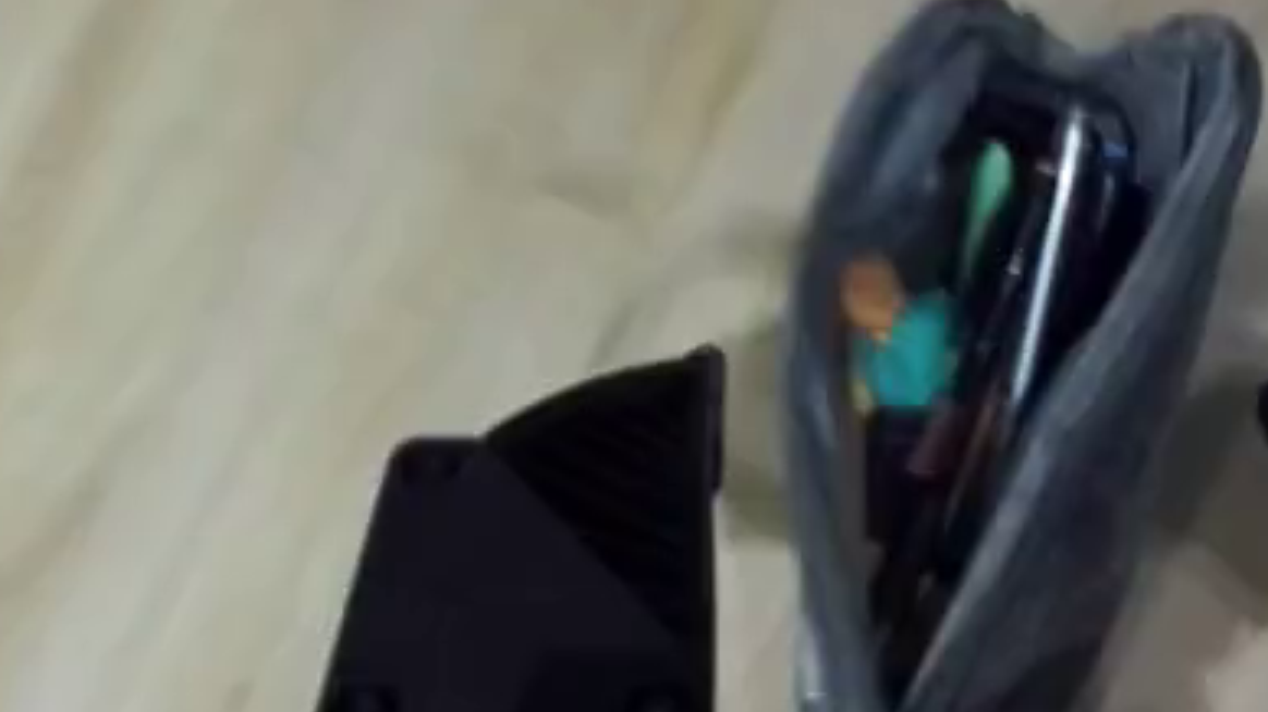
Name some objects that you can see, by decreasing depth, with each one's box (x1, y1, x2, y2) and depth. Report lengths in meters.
1. green pen: [958, 140, 1013, 291]; 0.333 m
2. silver pen: [1007, 101, 1088, 418]; 0.332 m

